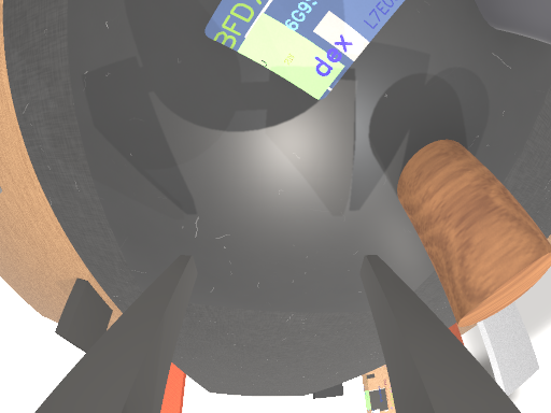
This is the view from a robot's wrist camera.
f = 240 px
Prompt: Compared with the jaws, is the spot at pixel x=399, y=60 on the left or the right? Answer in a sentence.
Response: With respect to the fingers, the spot at pixel x=399, y=60 is located on the right.

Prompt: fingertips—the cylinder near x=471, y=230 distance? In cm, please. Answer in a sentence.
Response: Measured from the fingertips, the cylinder near x=471, y=230 is 9 centimeters away.

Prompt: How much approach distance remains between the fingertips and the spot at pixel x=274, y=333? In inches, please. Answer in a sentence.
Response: The forward distance from the fingertips along the approach axis to the spot at pixel x=274, y=333 is 3 inches.

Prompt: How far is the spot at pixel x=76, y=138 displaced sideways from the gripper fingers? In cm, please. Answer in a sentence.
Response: Relative to the jaws, the side-to-side position of the spot at pixel x=76, y=138 is 11 centimeters left.

